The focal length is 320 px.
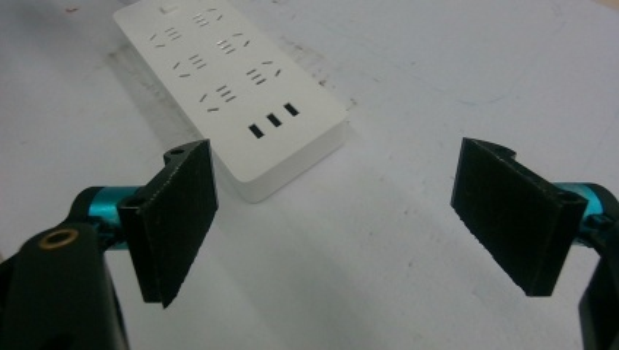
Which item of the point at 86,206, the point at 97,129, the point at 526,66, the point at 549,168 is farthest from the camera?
the point at 526,66

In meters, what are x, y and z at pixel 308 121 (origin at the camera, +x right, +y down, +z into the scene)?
(0.000, -0.034, 0.206)

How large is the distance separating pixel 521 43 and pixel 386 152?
0.177 m

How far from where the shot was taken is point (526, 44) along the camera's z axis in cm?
28.0

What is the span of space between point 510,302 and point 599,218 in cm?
12.6

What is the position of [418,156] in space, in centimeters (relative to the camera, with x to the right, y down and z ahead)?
(7.8, -1.3, 22.5)

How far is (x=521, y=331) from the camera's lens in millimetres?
169

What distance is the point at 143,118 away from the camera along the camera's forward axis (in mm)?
250

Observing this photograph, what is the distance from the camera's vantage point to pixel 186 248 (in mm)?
89

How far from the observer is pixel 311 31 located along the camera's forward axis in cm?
29.6

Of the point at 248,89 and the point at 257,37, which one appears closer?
the point at 248,89

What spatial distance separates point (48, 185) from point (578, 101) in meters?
0.400

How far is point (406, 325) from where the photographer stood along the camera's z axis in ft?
0.564

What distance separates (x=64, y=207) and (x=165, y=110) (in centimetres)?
9.8

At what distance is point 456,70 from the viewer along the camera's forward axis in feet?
0.874

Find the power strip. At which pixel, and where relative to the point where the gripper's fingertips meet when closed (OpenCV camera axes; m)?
(234, 88), offset (-0.061, -0.067, 0.110)

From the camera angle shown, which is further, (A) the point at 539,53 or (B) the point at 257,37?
(A) the point at 539,53

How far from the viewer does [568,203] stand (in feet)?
0.226
